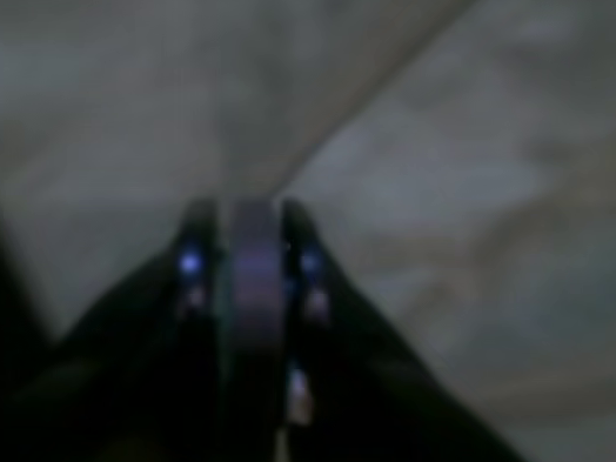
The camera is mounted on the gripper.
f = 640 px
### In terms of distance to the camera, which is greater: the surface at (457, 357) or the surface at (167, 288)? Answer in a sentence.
The surface at (457, 357) is the farther one.

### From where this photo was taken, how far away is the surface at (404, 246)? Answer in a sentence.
Its depth is about 130 mm.

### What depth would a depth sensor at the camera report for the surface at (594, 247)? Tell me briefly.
133 mm.

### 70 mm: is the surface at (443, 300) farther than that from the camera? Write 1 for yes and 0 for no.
1

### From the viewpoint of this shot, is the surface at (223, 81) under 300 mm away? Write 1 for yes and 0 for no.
1

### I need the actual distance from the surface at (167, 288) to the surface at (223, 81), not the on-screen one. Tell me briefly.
Around 52 mm.

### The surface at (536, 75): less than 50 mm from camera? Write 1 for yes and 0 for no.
0

